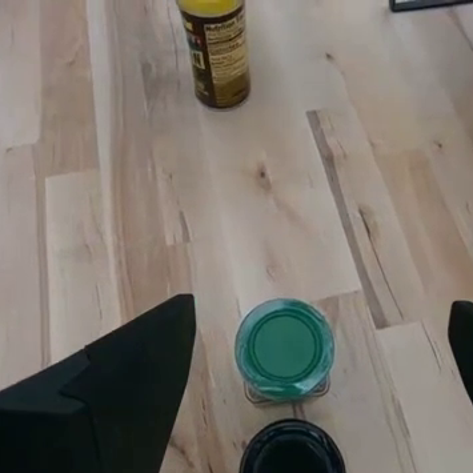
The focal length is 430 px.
How do I get my jaws over to the green lid @ (284, 340)? Need all three directions. Use cm. Just the number. Use signs: + is right and down and forward.
(-1.1, +5.5, +7.2)

Side of the yellow-lidded jar @ (219, 77) with respect to the end effector: left or right?
left

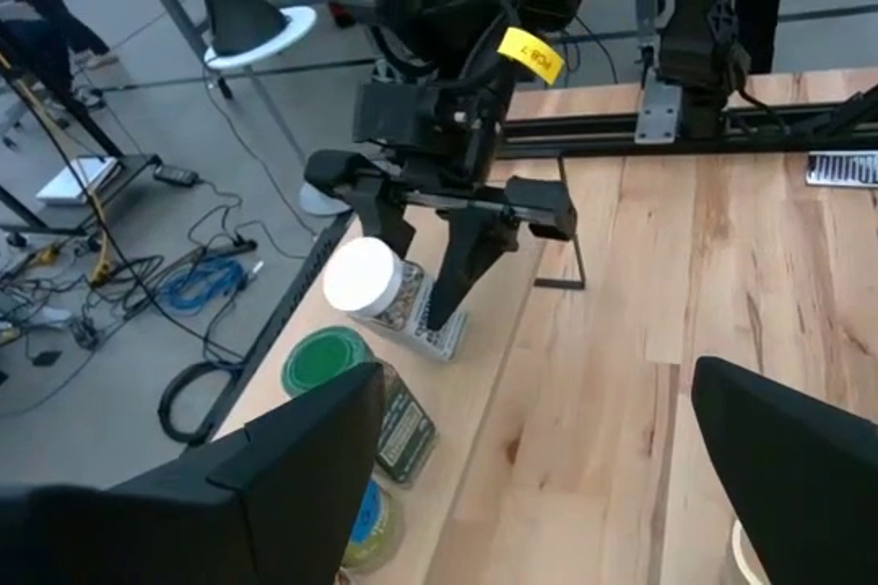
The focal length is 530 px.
Side of the white-capped jar @ (378, 285) with respect to the end effector: left or right?
left

